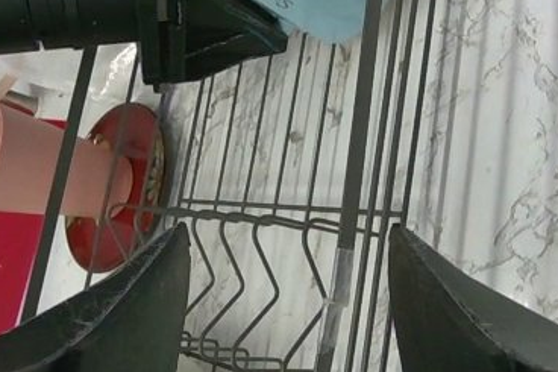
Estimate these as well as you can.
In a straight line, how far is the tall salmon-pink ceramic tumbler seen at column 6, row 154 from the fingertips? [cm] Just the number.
36.4
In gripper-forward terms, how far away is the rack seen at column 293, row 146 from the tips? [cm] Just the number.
20.6
